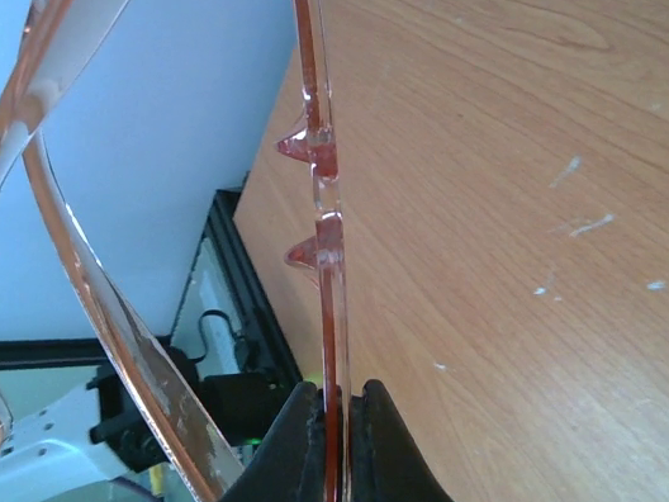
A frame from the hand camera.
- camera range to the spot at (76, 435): 36 centimetres.
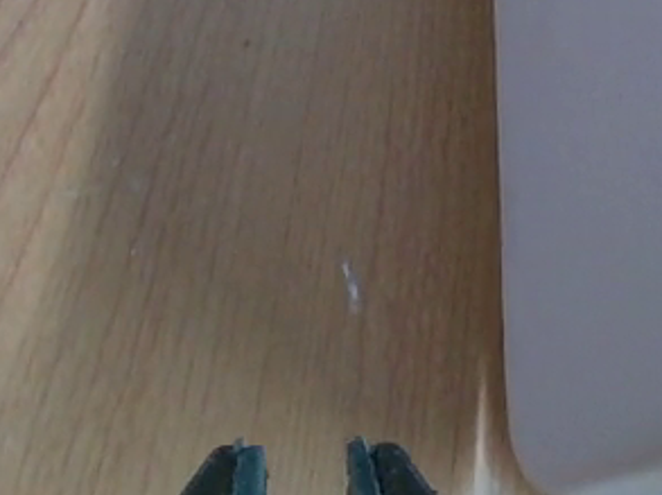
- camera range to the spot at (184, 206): 16 centimetres.
